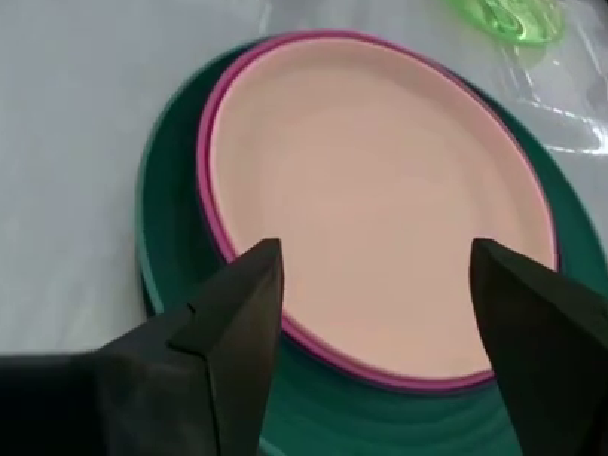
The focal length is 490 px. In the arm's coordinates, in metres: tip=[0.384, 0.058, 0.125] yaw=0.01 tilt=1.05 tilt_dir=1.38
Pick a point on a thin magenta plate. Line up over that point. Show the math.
Thin magenta plate: at (207, 144)
Where the gripper would land: (257, 408)
Error right in the image ≈ -0.042 m
Error up in the image ≈ 0.088 m
Image right, in the arm's axes = (cos(yaw), sin(yaw)) = (cos(0.01), sin(0.01)) = (1.000, 0.010)
Image up, in the arm's axes = (-sin(yaw), cos(yaw)) = (-0.010, 1.000)
Move = error right × image right + error up × image up = -0.042 × (1.000, 0.010) + 0.088 × (-0.010, 1.000) = (-0.043, 0.088) m
Goal = tip + move = (0.384, 0.058) + (-0.043, 0.088) = (0.341, 0.146) m
Distance to move = √((-0.043)² + 0.088²) = 0.098 m
Lined up before the move (within 0.02 m)? 0.098 ≥ 0.02, so no
